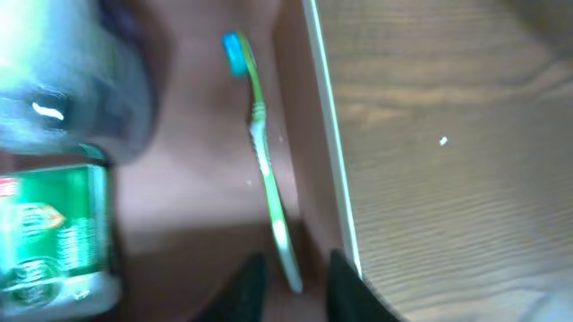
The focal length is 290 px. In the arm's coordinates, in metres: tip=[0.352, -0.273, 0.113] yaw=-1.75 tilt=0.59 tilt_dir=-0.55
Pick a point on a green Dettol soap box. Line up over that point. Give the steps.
Green Dettol soap box: at (58, 283)
Going straight down, the gripper lands at: (248, 222)
Error right in the image ≈ -0.106 m
Error up in the image ≈ -0.028 m
Image right, in the arm's axes = (cos(yaw), sin(yaw)) = (cos(-1.75), sin(-1.75)) = (-0.178, -0.984)
Image up, in the arm's axes = (-sin(yaw), cos(yaw)) = (0.984, -0.178)
Move = error right × image right + error up × image up = -0.106 × (-0.178, -0.984) + (-0.028) × (0.984, -0.178) = (-0.009, 0.109) m
Target = tip + move = (0.352, -0.273) + (-0.009, 0.109) = (0.343, -0.164) m
Distance to move = √((-0.009)² + 0.109²) = 0.109 m
Lined up to begin with (within 0.02 m)? 0.109 ≥ 0.02, so no
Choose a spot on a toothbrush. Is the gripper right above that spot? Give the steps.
Toothbrush: at (235, 43)
Going straight down, the gripper lands at: (248, 222)
Error right in the image ≈ -0.012 m
Error up in the image ≈ 0.129 m
Image right, in the arm's axes = (cos(yaw), sin(yaw)) = (cos(-1.75), sin(-1.75)) = (-0.178, -0.984)
Image up, in the arm's axes = (-sin(yaw), cos(yaw)) = (0.984, -0.178)
Move = error right × image right + error up × image up = -0.012 × (-0.178, -0.984) + 0.129 × (0.984, -0.178) = (0.129, -0.011) m
Target = tip + move = (0.352, -0.273) + (0.129, -0.011) = (0.481, -0.284) m
Distance to move = √(0.129² + (-0.011)²) = 0.129 m
Lined up (within 0.02 m)? 0.129 ≥ 0.02, so no
